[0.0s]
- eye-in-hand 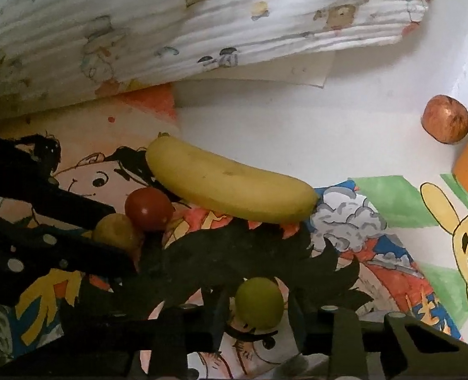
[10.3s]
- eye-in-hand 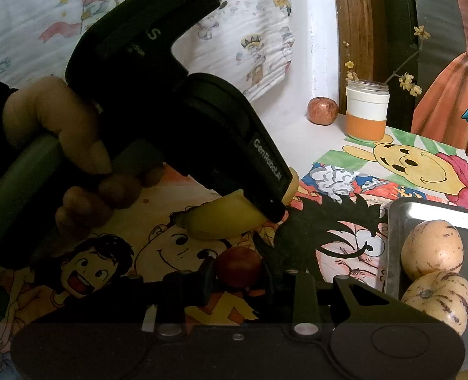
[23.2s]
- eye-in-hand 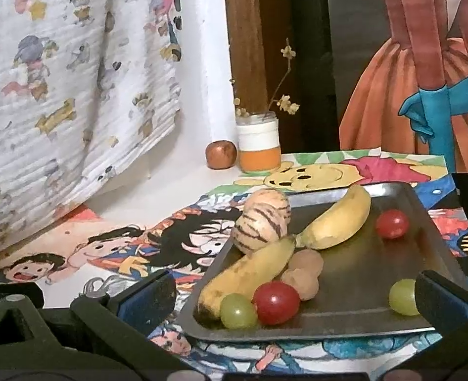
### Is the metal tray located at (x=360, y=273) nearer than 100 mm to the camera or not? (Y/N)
N.

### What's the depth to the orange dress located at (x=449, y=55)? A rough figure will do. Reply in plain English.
About 735 mm from the camera.

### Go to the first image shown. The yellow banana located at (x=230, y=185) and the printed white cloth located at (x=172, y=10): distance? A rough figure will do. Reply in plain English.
Around 147 mm, point to point.

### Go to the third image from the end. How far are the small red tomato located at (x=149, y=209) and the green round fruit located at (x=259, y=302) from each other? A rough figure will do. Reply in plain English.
Approximately 82 mm.

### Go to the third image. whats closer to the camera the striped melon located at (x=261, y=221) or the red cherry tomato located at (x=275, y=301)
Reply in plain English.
The red cherry tomato is nearer.

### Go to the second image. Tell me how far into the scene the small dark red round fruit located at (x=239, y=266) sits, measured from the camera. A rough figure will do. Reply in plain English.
126 mm from the camera.

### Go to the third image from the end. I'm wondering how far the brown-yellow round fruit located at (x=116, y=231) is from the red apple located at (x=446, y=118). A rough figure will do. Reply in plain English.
I get 370 mm.

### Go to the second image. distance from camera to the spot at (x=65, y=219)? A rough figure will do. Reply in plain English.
The spot at (x=65, y=219) sits about 90 mm away.

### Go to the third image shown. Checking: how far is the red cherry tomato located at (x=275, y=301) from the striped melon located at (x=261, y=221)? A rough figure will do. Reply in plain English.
Best guess: 110 mm.

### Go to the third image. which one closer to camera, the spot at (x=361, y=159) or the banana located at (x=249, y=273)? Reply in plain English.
The closer one is the banana located at (x=249, y=273).

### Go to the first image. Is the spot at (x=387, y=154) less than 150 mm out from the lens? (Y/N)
N.

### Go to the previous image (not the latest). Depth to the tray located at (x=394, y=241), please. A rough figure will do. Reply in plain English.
Maybe 159 mm.

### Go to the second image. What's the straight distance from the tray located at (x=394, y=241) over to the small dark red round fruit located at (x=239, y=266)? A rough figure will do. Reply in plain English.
Looks like 136 mm.

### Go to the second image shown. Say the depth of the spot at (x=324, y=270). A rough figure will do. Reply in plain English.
The depth is 157 mm.

